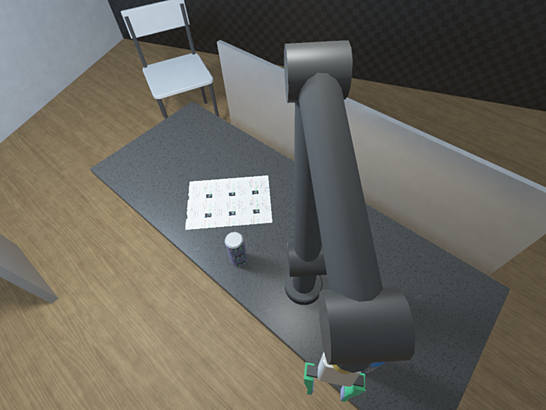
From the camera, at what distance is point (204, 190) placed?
1.17 meters

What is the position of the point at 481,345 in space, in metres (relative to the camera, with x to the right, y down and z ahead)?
(0.557, 0.375, 0.842)

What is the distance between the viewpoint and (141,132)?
264.5cm

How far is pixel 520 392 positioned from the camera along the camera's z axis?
4.959 feet

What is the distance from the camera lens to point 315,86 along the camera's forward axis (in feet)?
1.46

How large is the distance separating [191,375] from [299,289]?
42.07 inches

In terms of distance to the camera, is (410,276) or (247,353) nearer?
(410,276)

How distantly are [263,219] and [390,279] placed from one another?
0.45 meters

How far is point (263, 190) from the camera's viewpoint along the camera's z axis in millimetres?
1162

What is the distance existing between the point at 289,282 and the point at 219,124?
792 millimetres

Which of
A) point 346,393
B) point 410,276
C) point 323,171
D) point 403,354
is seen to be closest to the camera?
point 403,354

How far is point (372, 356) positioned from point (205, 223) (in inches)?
32.39

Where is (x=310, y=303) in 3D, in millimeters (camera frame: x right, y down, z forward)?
(109, 282, 908)

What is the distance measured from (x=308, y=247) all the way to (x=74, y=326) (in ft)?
5.51

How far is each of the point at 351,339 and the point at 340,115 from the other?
0.28m

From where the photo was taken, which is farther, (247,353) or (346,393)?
(247,353)

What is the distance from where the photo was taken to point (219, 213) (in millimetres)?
1110

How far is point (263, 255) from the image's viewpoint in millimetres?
1012

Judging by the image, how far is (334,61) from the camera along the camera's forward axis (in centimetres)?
44.6

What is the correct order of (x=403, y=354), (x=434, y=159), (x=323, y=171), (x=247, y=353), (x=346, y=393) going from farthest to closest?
(x=247, y=353)
(x=434, y=159)
(x=346, y=393)
(x=323, y=171)
(x=403, y=354)

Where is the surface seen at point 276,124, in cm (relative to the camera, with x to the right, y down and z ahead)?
(1.8, -38.9, 152.8)

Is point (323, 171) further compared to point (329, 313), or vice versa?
point (323, 171)

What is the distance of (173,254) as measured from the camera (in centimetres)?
198.8
